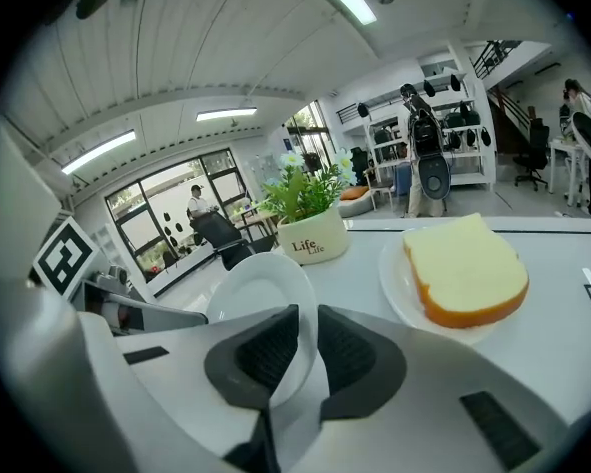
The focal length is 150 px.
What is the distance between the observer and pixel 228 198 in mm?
4049

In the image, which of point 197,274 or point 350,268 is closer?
point 350,268

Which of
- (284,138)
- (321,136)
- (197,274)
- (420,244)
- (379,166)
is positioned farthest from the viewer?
(321,136)

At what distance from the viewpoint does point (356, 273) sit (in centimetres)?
19.1

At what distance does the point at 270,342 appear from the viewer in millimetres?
77

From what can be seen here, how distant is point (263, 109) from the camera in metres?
2.98

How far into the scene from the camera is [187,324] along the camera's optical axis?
112mm

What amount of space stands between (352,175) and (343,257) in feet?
0.42

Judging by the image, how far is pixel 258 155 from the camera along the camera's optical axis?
4097mm

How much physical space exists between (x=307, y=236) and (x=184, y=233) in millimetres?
4192

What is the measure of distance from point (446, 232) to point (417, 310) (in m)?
0.10

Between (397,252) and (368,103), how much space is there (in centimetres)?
320.3

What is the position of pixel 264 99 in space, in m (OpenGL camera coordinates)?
(-0.715, 2.891, -2.512)

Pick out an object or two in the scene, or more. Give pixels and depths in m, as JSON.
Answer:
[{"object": "plate", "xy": [250, 291], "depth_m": 0.157}]

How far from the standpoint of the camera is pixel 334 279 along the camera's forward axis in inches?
7.85

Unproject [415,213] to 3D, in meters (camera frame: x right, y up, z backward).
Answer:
(1.464, 0.279, -1.510)

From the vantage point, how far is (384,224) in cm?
27.0

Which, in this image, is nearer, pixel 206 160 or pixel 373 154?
pixel 373 154
